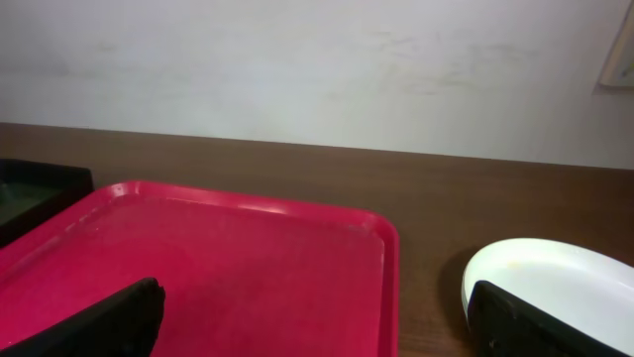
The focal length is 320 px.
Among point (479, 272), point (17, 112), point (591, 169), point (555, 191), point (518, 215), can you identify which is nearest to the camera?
point (479, 272)

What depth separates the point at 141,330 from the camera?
8.4 centimetres

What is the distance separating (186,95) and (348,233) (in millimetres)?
452

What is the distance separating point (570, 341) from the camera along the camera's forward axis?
0.06m

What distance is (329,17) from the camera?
1.736 ft

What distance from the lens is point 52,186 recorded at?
47.4cm

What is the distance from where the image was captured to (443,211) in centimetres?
44.1

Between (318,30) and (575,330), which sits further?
(318,30)

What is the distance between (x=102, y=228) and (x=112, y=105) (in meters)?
0.40

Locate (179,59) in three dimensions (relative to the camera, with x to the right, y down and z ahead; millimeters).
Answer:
(-257, -224, 612)

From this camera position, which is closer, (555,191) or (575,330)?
(575,330)

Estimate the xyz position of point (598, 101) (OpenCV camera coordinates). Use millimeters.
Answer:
(460, -122, 514)

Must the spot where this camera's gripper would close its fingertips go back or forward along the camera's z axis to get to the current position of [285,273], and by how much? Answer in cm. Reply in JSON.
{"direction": "forward", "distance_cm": 24.1}

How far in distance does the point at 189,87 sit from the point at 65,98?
0.31 meters

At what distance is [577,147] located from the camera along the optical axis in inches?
21.77

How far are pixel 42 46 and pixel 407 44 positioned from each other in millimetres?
722

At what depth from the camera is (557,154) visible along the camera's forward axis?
0.56 m

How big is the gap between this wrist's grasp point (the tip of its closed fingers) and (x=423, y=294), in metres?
0.26

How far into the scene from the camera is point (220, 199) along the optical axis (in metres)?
0.45

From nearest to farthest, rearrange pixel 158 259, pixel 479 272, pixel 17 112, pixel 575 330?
pixel 575 330, pixel 479 272, pixel 158 259, pixel 17 112

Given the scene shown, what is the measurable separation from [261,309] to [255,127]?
42.4 centimetres

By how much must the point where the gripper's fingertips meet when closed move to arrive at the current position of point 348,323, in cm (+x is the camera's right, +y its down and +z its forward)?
(3.0, 9.5, 18.9)

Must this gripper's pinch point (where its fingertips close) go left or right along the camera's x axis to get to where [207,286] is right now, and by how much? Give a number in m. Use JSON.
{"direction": "left", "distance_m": 0.106}

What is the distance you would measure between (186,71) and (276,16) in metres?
0.21

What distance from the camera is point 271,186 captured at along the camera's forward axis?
0.49m

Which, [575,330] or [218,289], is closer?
[575,330]

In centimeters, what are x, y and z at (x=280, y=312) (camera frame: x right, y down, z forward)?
(-3.0, 12.3, 29.2)
